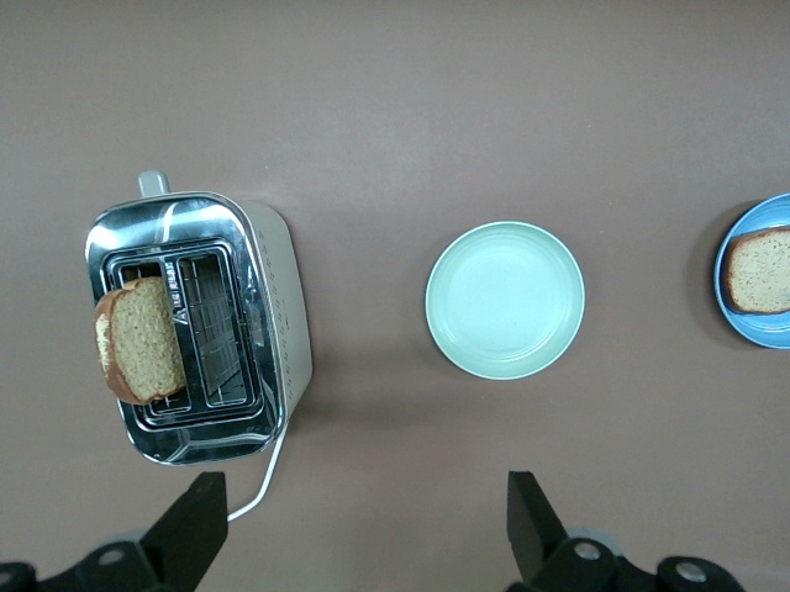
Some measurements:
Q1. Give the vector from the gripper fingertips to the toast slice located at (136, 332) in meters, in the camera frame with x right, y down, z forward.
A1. (-0.213, -0.036, 0.240)

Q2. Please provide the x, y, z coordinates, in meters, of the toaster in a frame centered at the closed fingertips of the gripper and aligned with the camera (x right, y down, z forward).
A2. (-0.146, -0.104, 0.253)

